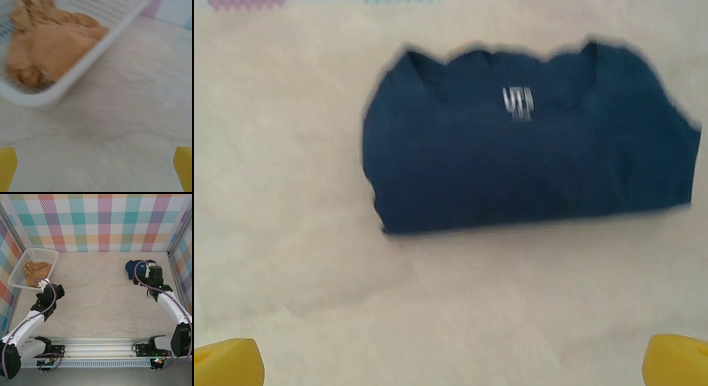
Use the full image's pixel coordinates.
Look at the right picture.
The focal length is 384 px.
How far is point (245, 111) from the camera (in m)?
0.356
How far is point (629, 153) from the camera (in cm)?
25.8
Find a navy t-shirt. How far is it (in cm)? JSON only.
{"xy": [529, 173], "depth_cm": 25.9}
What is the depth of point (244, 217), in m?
0.307
